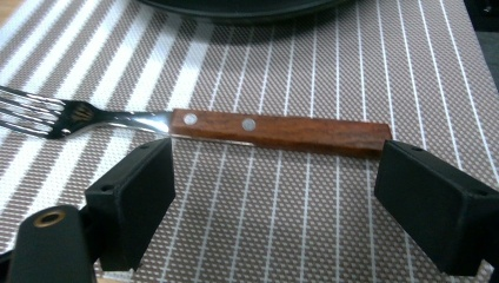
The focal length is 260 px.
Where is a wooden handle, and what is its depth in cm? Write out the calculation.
Location: (319, 136)
Edge pixels: (279, 147), (281, 117)
Size in pixels = √((281 − 279)² + (147 − 117)²) = 30 px
True size ≈ 1.3 cm
Depth = focal length × true size / size in pixels = 260 × 1.3 / 30 = 11.3 cm
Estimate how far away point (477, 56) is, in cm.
13.6
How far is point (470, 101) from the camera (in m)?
0.12
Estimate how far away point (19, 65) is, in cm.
15.7
